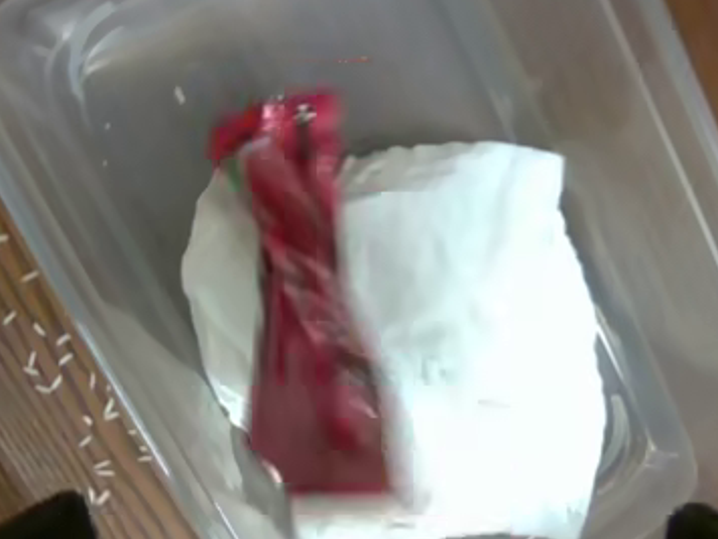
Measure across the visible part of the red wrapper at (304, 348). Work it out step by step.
Actual size ~ 13.6 cm
Edges: (269, 103), (326, 493)
Apparent size = sqrt((326 - 269)**2 + (493 - 103)**2) = 394 px
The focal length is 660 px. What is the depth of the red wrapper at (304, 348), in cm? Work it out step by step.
Distance = focal length * actual size / apparent size = 660 * 13.6 / 394 = 22.8 cm
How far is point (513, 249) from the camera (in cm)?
25.1
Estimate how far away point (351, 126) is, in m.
0.275
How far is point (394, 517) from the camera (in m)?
0.262
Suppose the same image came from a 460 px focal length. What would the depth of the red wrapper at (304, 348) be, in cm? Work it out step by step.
Distance = focal length * actual size / apparent size = 460 * 13.6 / 394 = 15.9 cm
